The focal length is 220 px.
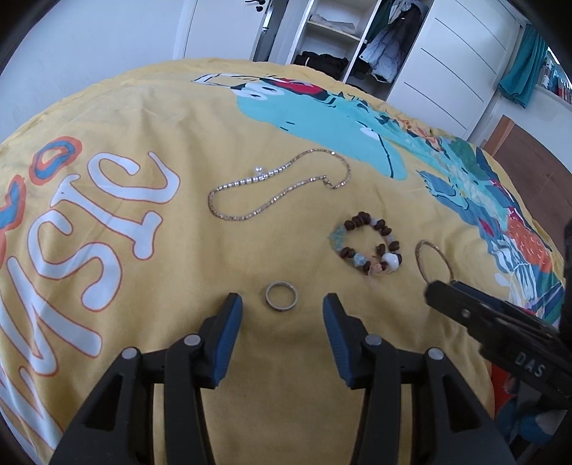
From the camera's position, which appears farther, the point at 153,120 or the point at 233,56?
the point at 233,56

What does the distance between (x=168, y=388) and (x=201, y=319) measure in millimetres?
60

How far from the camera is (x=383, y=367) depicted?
0.06m

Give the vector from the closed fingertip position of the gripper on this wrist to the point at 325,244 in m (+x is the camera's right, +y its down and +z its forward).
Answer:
(0.033, -0.032, 0.039)

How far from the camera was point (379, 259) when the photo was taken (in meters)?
0.17

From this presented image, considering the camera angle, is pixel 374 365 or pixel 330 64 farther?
pixel 330 64

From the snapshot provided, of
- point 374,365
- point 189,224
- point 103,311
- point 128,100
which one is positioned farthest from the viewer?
point 128,100

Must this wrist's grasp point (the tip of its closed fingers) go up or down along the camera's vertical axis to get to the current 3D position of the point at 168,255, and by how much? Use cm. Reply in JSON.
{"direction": "up", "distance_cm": 2.6}

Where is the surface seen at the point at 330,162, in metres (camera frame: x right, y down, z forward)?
(0.056, -0.092, 0.243)

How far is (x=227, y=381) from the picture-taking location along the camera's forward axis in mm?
93

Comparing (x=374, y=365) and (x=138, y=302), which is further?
(x=138, y=302)

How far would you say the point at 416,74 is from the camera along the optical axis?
2.881 feet

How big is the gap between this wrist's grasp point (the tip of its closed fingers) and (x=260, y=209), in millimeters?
76

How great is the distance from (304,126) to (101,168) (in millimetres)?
277

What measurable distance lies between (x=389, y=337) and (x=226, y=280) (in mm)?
120

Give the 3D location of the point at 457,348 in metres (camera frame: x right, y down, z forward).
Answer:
(0.166, 0.102, 0.141)

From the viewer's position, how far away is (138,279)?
0.352 ft

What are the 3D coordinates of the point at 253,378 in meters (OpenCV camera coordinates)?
(-0.015, 0.071, 0.098)

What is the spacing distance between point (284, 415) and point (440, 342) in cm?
14.9

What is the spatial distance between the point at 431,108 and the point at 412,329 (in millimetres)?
1575

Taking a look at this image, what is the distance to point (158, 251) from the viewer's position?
4.84 inches

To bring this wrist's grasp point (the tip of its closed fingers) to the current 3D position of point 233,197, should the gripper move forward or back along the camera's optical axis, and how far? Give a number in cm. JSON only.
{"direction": "forward", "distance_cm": 4.4}

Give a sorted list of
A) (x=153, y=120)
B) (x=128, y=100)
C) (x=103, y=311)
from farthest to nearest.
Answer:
1. (x=128, y=100)
2. (x=153, y=120)
3. (x=103, y=311)

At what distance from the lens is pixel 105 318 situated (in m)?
0.08

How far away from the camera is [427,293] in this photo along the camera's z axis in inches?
5.01

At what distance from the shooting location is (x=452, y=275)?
0.20 m

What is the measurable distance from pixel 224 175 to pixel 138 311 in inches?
5.31
